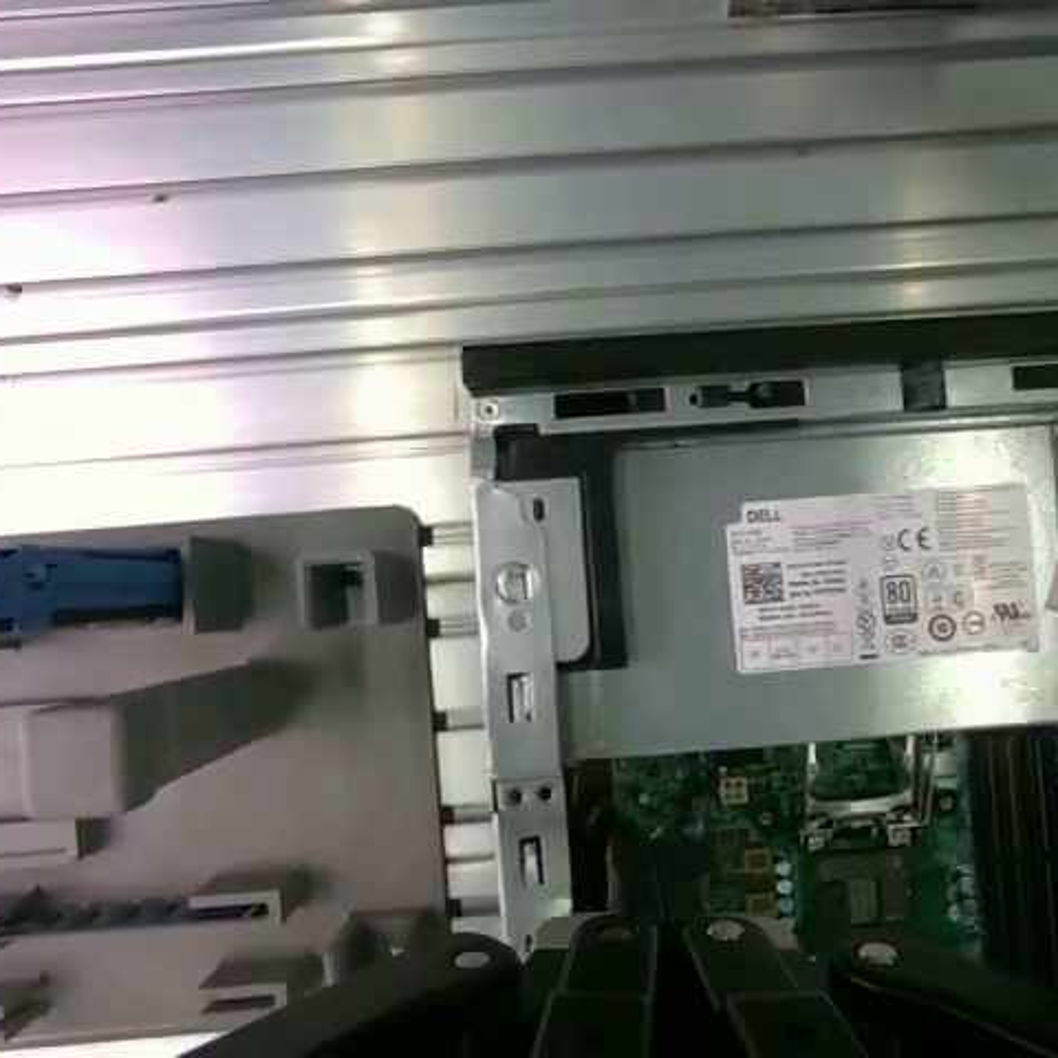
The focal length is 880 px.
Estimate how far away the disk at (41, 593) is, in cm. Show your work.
Actual span ~ 2.5 cm
Edges: (41, 545), (41, 631)
Apparent span = 631 - 545 = 86 px
Depth = focal length * actual span / apparent span = 880 * 2.5 / 86 = 25.6 cm
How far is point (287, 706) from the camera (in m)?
0.36
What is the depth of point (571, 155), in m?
0.39
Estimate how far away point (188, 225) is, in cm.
38.3
